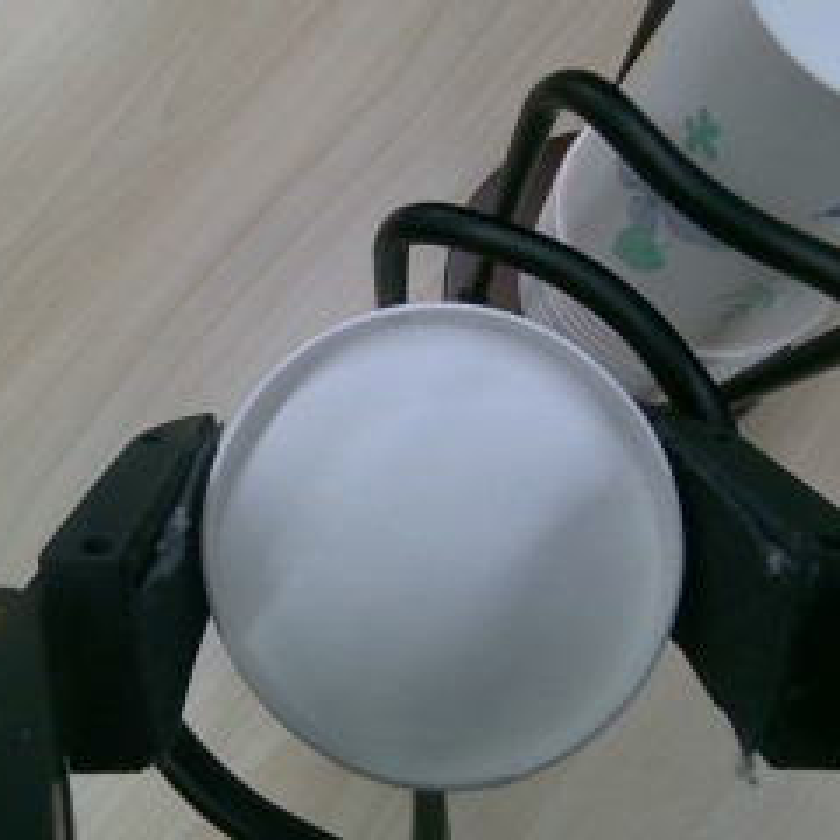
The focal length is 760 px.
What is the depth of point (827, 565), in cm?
6.7
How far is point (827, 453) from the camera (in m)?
0.233
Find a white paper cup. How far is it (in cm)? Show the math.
Pixel: (442, 516)
Edge pixels: (272, 375), (613, 716)
Size in the image = sqrt((613 - 272)^2 + (716 - 375)^2) = 482 px
Physical size ≈ 5.2 cm
Depth = focal length * physical size / size in the image = 760 * 5.2 / 482 = 8.2 cm
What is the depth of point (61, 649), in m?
0.070
